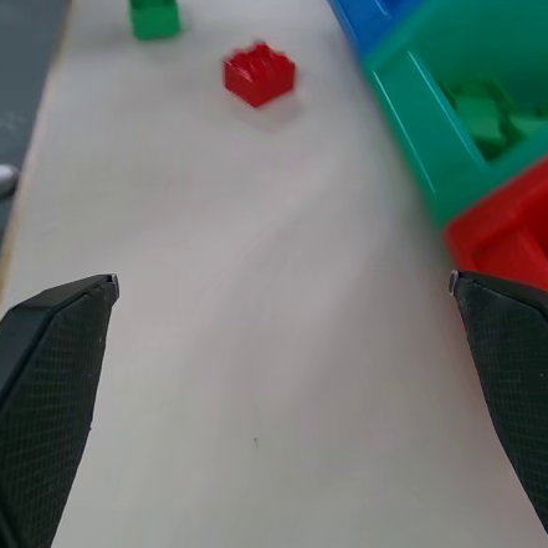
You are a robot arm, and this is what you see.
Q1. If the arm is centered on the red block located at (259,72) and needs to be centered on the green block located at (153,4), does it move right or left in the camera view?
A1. left

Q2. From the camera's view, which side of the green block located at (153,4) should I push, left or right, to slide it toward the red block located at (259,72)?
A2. left

